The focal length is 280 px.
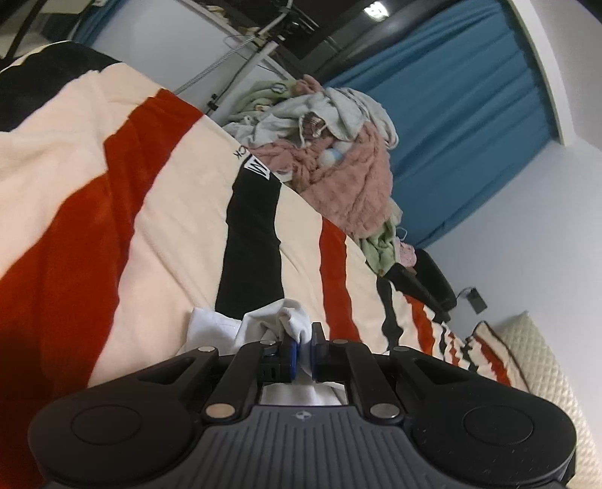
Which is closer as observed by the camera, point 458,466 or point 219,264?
point 458,466

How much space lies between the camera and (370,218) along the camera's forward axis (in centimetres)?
125.9

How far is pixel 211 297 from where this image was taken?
10.13 inches

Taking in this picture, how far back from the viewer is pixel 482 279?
5.505ft

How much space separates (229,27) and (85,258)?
1576 millimetres

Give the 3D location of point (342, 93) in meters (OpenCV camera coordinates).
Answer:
(0.190, -0.830, 1.182)

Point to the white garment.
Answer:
(290,324)

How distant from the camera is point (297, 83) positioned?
43.37 inches

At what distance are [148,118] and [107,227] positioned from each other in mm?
233

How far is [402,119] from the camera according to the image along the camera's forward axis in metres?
1.487

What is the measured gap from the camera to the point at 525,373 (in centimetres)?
105.9

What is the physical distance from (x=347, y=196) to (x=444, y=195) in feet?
3.885

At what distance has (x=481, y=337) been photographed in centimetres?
126.2

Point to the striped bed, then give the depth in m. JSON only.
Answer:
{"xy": [181, 211], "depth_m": 0.303}

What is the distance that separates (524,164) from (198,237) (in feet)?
8.371

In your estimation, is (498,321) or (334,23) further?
(498,321)

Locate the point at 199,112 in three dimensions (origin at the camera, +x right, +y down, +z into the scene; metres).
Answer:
(-0.183, -0.266, 0.418)

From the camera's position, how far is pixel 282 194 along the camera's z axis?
53.7 centimetres

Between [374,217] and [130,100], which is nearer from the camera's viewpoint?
[130,100]
